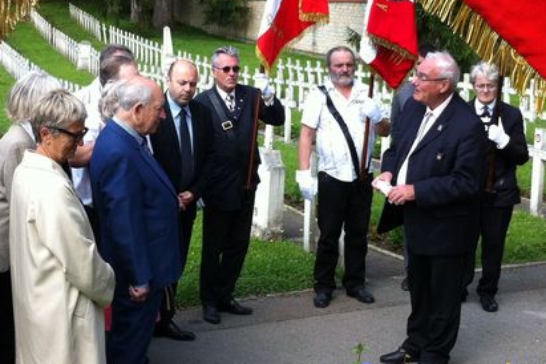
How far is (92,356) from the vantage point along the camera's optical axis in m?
4.19

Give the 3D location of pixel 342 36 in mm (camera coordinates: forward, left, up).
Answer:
(31522, -2360, 4975)

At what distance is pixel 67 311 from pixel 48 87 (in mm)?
1115

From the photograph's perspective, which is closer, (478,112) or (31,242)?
(31,242)

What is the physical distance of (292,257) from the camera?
27.2ft

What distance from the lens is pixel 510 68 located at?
15.7ft

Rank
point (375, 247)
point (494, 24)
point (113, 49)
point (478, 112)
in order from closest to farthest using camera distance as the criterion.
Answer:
point (494, 24) → point (113, 49) → point (478, 112) → point (375, 247)

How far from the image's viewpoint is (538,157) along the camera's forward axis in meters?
10.1

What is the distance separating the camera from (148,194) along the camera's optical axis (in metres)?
4.79

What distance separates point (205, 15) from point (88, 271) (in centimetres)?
3476

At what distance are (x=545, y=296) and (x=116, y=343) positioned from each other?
13.4 ft

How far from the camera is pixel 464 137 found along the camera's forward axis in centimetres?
555

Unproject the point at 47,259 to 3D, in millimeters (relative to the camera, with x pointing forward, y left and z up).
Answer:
(4033, 997, -343)

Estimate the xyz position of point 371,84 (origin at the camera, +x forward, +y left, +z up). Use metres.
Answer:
(7.05, -0.75, 0.75)

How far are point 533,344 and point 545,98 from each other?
2.35 meters

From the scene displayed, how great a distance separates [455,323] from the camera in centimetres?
581

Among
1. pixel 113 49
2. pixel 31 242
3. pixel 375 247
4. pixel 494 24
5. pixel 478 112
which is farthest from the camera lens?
pixel 375 247

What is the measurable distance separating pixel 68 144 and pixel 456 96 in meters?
2.58

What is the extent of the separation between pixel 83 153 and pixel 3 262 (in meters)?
0.79

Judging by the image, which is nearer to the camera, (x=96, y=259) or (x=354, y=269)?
(x=96, y=259)

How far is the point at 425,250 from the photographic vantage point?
5680 mm

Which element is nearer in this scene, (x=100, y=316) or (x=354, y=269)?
(x=100, y=316)

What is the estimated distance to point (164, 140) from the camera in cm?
602
